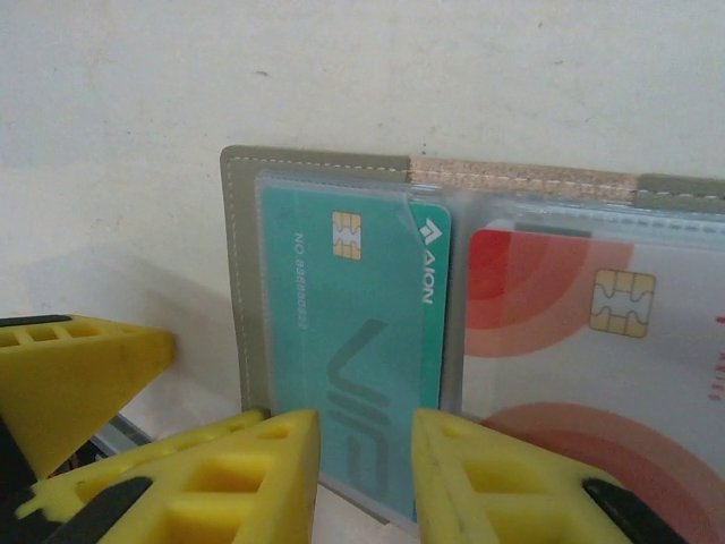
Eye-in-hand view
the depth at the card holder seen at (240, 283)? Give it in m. About 0.144 m from the camera.
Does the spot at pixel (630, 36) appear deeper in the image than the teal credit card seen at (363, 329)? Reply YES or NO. NO
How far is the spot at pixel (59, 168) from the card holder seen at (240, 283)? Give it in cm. ~11.7 cm
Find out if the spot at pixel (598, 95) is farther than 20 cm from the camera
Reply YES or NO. NO
